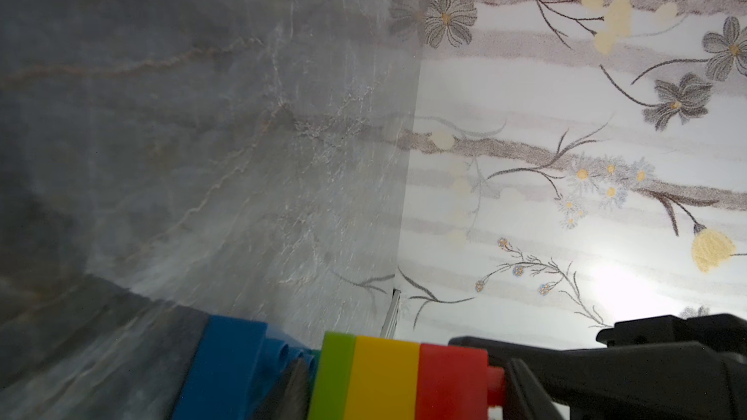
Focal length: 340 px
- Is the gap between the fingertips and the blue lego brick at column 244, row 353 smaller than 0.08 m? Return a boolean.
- True
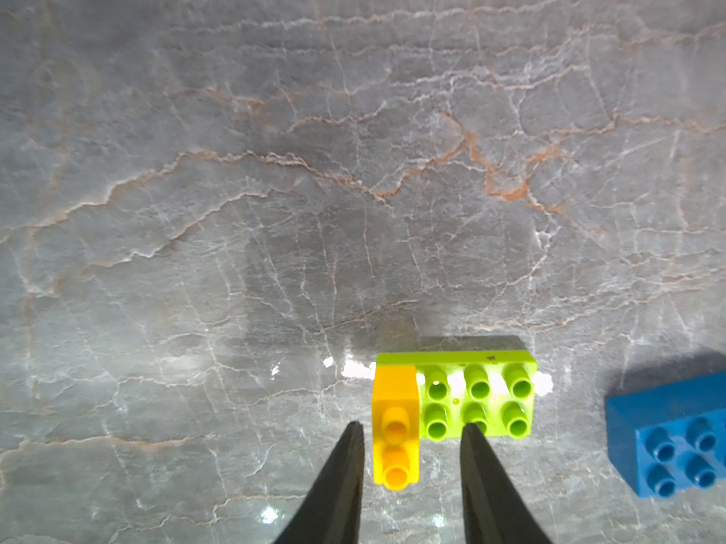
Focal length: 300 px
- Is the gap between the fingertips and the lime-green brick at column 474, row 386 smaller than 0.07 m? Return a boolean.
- True
